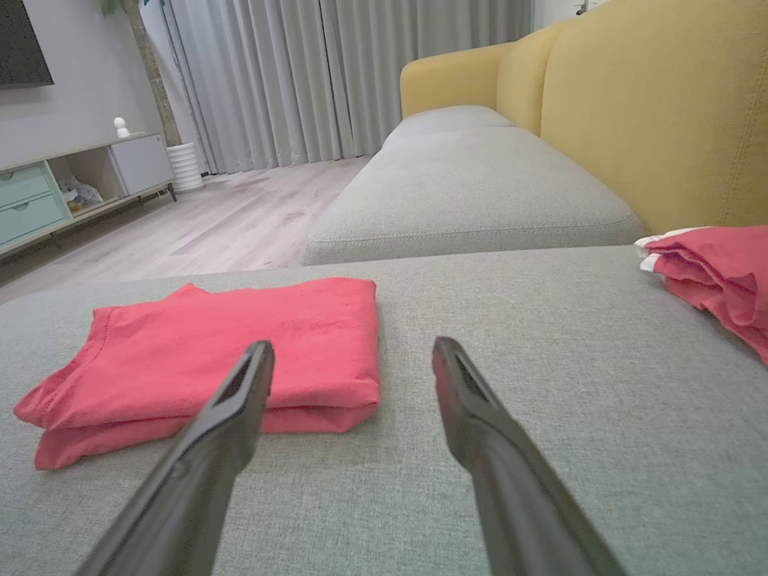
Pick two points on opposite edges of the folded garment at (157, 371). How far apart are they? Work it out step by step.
Physical size ≈ 21.2 cm
Opposite edges: (35, 387), (376, 343)
Size in the image = √((376 − 35)² + (387 − 343)²) = 344 px
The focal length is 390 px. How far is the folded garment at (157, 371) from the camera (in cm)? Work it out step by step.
Depth = focal length × physical size / size in the image = 390 × 21.2 / 344 = 24.0 cm
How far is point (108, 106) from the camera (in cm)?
273.0
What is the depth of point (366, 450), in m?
0.208
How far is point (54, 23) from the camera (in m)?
2.314
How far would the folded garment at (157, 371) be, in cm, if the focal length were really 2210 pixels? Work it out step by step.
Depth = focal length × physical size / size in the image = 2210 × 21.2 / 344 = 136.2 cm
